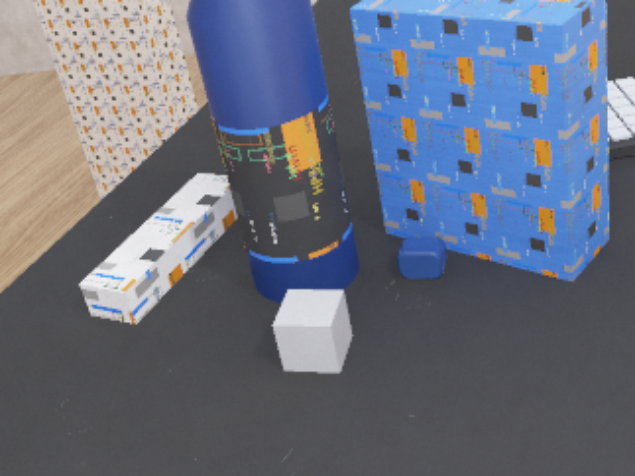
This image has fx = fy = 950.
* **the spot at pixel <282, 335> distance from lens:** 26.2 in
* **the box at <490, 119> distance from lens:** 26.8 in
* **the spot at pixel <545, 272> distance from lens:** 28.5 in
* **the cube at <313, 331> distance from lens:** 25.8 in
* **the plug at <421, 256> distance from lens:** 28.9 in
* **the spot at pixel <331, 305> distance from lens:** 26.3 in
